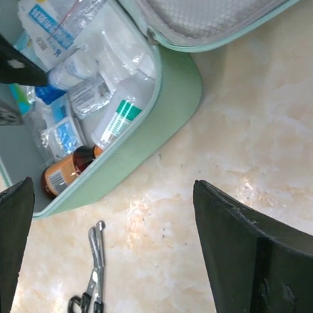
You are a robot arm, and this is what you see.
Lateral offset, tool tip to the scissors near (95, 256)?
About 2.8 cm left, I think.
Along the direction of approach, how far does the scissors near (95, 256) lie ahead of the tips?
That'd be 5.7 cm.
